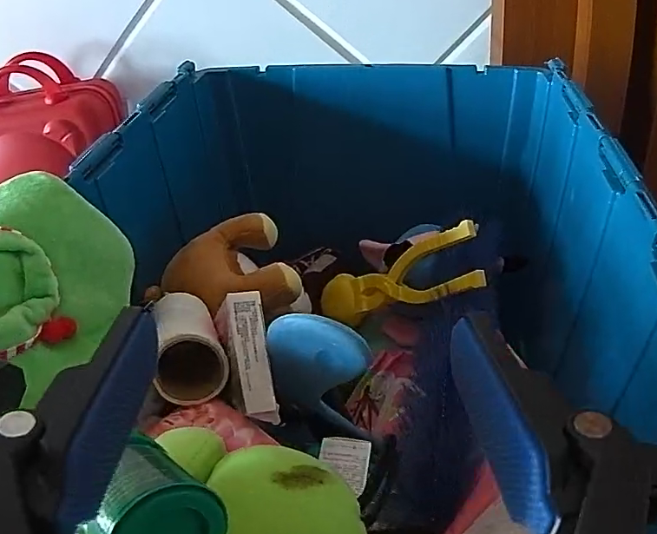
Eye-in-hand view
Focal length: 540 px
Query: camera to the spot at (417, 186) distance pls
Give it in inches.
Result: 23.1
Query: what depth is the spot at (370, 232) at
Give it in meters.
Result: 0.625
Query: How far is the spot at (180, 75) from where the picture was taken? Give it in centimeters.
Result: 51.3
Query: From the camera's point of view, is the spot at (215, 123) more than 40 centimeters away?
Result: yes
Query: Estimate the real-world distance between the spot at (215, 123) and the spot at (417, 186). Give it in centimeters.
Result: 23.5
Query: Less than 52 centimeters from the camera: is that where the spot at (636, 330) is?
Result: yes
